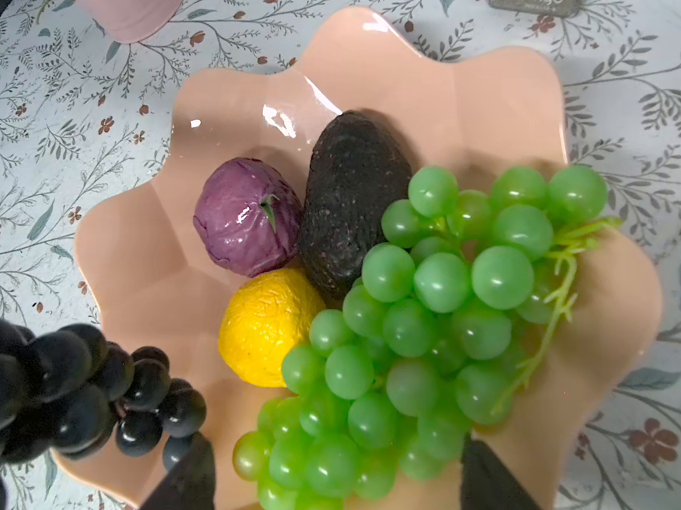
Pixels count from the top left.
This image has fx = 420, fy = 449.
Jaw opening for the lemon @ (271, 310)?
~39 millimeters.

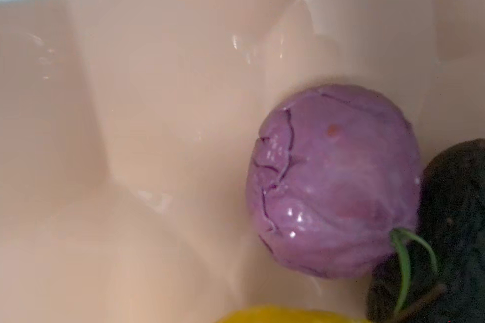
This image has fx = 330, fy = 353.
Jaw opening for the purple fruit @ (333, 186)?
~48 millimeters.

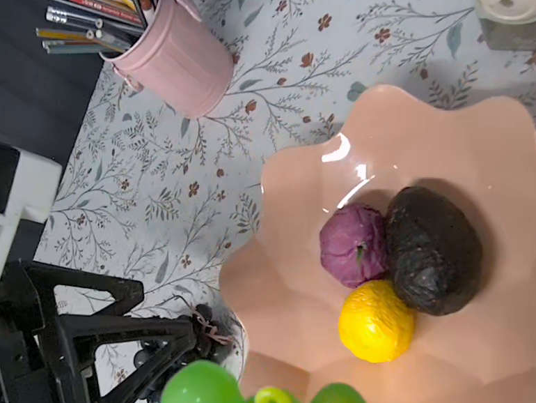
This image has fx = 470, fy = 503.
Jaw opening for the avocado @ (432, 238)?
~60 millimeters.

